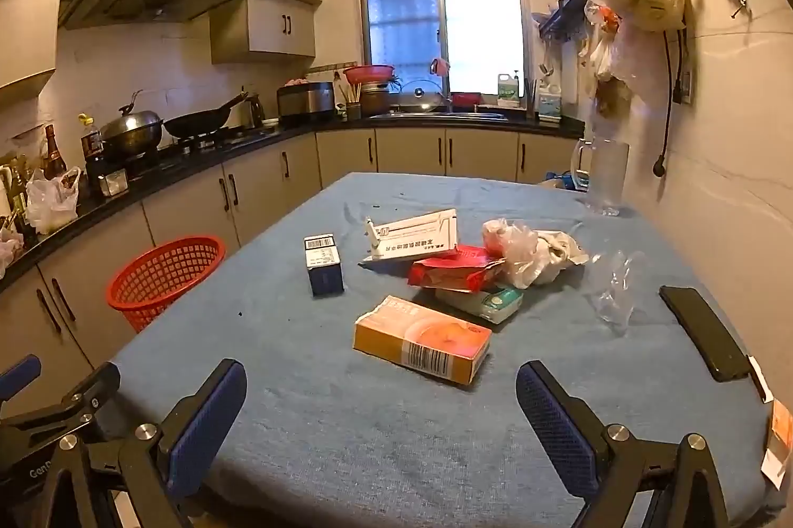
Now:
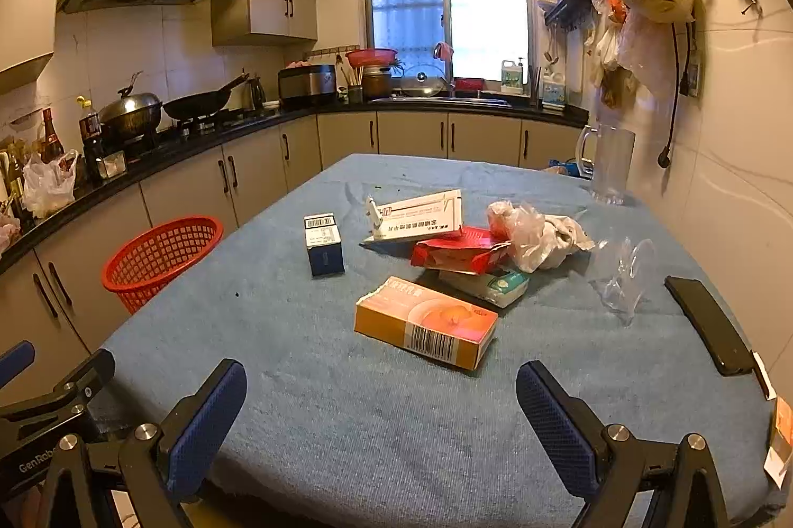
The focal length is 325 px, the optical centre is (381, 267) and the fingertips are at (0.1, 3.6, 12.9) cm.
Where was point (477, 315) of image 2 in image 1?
[472, 332]
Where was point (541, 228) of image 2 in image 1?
[534, 245]
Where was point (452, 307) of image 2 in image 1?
[447, 324]
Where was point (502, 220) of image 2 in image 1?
[497, 238]
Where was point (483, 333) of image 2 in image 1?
[477, 349]
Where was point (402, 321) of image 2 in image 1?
[399, 339]
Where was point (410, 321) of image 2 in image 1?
[407, 339]
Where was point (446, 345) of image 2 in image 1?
[441, 361]
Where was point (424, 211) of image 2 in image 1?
[420, 231]
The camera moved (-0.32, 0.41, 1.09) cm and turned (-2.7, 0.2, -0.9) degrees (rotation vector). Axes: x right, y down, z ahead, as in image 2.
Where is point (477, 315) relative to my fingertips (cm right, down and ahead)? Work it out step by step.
Same point in image 1: (472, 332)
Lens distortion: small
With the camera's turn undone = (472, 332) rotated by (2.7, -0.2, 0.9) degrees = (469, 318)
Parallax in x = 469 − 477 = -8 px, too small to triangulate
Depth ≈ 23.4 cm
Right of the camera ≈ 7.2 cm
Down from the camera ≈ 3.6 cm
From the fingertips = (right, down, depth) − fingertips = (7.2, 3.6, 23.4) − (0.1, 3.6, 12.9) = (7.1, 0.0, 10.5) cm
Between the fingers? no
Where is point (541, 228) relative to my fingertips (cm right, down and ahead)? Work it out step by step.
Same point in image 1: (534, 245)
Lens distortion: small
With the camera's turn undone = (534, 245) rotated by (2.7, -0.2, 0.9) degrees = (534, 232)
Parallax in x = 534 − 541 = -7 px, too small to triangulate
Depth ≈ 28.7 cm
Right of the camera ≈ 15.5 cm
Down from the camera ≈ -3.8 cm
From the fingertips = (right, down, depth) − fingertips = (15.5, -3.8, 28.7) − (0.1, 3.6, 12.9) = (15.4, -7.4, 15.8) cm
Between the fingers? no
